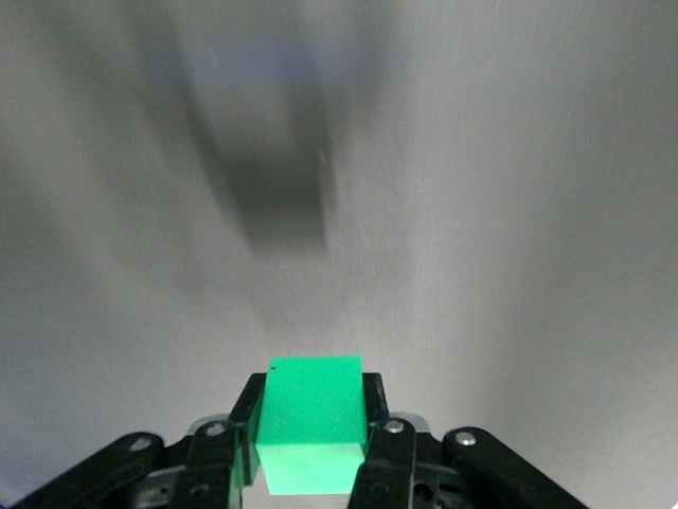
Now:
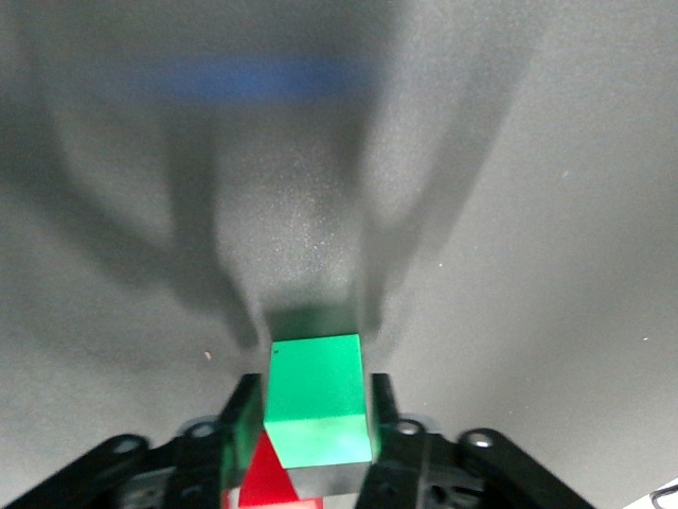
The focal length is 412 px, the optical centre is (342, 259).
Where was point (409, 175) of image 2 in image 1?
hidden
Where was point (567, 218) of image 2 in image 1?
hidden
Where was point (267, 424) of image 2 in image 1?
moved
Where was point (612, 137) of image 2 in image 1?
hidden
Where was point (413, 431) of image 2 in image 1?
on the gripper
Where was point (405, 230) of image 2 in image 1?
hidden
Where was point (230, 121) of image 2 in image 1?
hidden
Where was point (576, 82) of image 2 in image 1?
hidden
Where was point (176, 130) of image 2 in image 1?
hidden
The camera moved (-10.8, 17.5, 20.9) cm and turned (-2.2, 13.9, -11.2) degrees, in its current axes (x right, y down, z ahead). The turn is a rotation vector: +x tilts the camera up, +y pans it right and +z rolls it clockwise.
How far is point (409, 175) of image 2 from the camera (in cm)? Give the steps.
In image 1: hidden, so can't triangulate
Estimated depth ~ 12.2 cm
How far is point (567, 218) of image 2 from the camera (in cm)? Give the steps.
In image 1: hidden, so can't triangulate
Estimated depth ~ 13.7 cm
